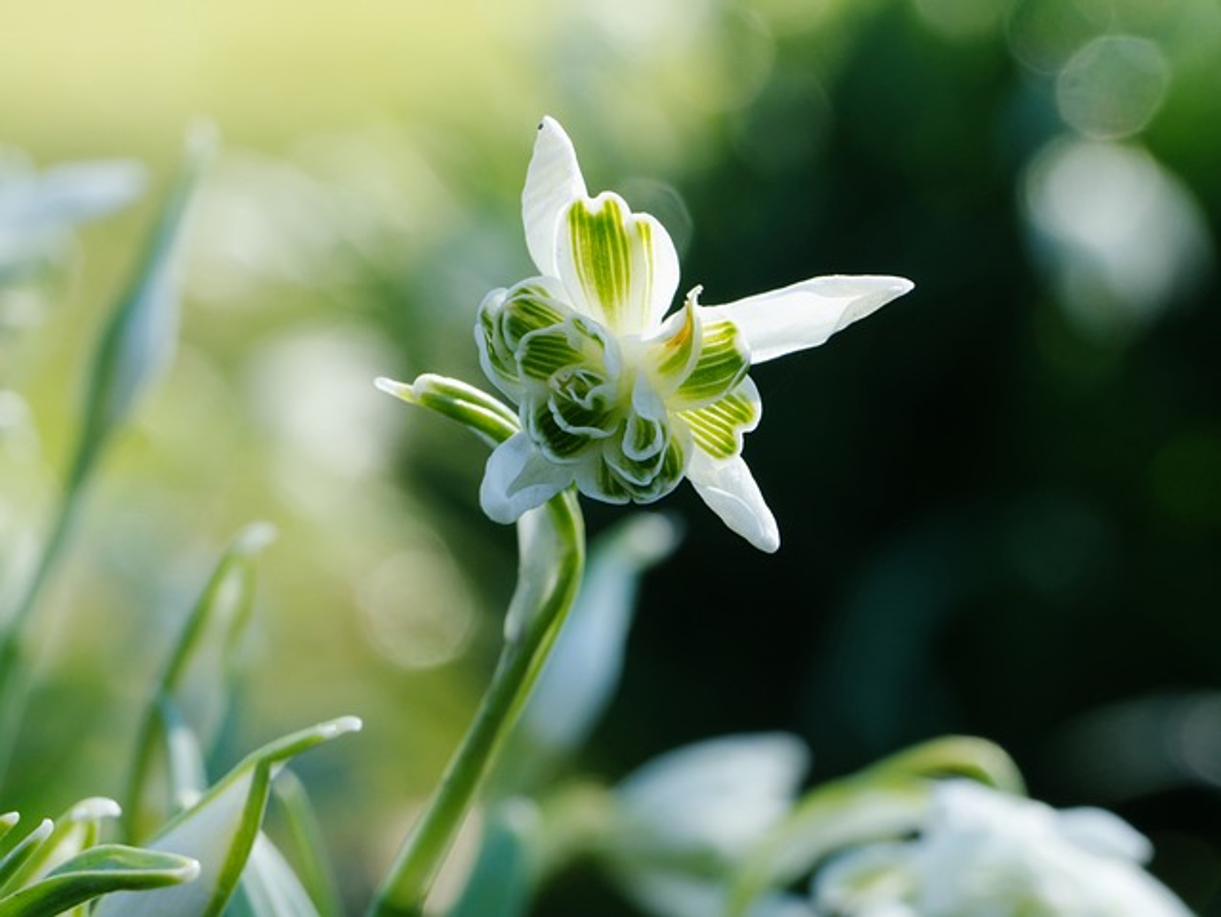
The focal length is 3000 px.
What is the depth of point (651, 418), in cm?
16.9
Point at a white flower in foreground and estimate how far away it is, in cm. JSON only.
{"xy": [636, 359], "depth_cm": 17.3}
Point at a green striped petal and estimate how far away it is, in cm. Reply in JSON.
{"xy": [617, 264], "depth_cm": 17.5}
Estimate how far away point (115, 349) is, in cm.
24.1
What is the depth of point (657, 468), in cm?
16.9
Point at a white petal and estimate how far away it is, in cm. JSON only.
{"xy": [806, 311], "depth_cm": 17.5}
